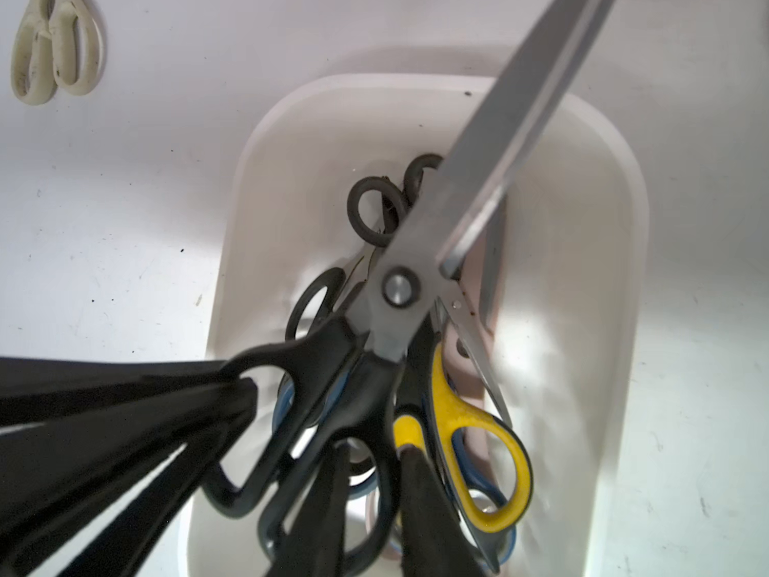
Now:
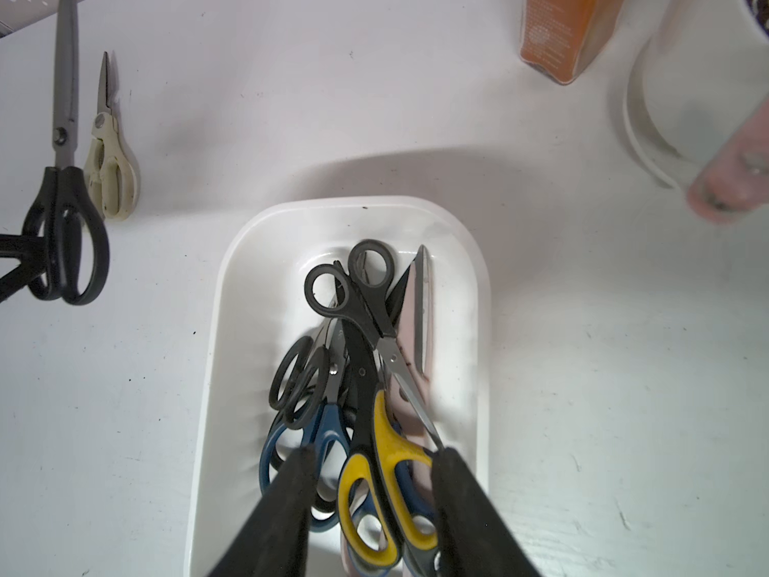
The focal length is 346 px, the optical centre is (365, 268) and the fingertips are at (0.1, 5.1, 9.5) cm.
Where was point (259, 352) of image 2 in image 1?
[277, 280]
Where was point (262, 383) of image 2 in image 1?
[278, 319]
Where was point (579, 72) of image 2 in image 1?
out of view
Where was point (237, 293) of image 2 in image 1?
[260, 194]
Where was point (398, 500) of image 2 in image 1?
[455, 471]
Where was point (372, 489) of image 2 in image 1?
[426, 456]
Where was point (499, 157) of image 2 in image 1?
[616, 67]
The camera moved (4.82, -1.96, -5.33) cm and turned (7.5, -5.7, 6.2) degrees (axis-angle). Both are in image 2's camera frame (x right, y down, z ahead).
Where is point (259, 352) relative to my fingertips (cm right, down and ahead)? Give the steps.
Same point in image 1: (277, 280)
Lens distortion: small
With the camera's turn undone = (277, 280) rotated by (-7.5, 5.7, -6.2) degrees = (316, 333)
Disparity in x = 316 - 259 = 57 px
Pixels from centre = 316 - 365 = -49 px
Depth = (focal length * move right - pixels from centre * move ahead) / disparity = (346 * 4.82 - (-49) * (-5.33)) / 57 = (1667.72 - 261.17) / 57 = 1406.55 / 57 = 24.7 cm
Right of the camera ~ -7.6 cm
Down from the camera ~ 5.6 cm
Offset = (right, down, depth) - fingertips = (-7.6, 5.6, 24.7) - (0.1, 5.1, 9.5) = (-7.7, 0.5, 15.2) cm
Between the fingers? no
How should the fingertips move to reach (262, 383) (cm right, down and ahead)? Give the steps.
Same point in image 1: (278, 319)
Lens distortion: small
With the camera's turn undone = (278, 319) rotated by (-7.5, 5.7, -6.2) degrees = (320, 372)
Disparity in x = 320 - 262 = 58 px
Pixels from centre = 320 - 365 = -45 px
Depth = (focal length * move right - pixels from centre * move ahead) / disparity = (346 * 4.82 - (-45) * (-5.33)) / 58 = (1667.72 - 239.85) / 58 = 1427.87 / 58 = 24.6 cm
Right of the camera ~ -7.3 cm
Down from the camera ~ 7.6 cm
Offset = (right, down, depth) - fingertips = (-7.3, 7.6, 24.6) - (0.1, 5.1, 9.5) = (-7.4, 2.5, 15.1) cm
Between the fingers? no
